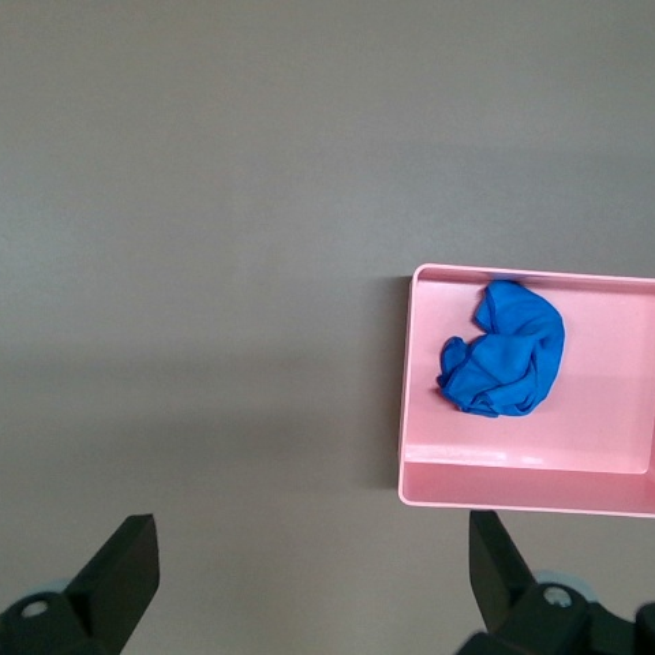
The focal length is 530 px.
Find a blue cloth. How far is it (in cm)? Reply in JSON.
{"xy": [501, 374], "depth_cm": 57.7}
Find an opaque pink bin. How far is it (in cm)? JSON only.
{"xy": [622, 440], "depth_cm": 62.8}
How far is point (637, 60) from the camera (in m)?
0.587
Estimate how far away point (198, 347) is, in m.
0.618
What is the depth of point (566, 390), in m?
0.623
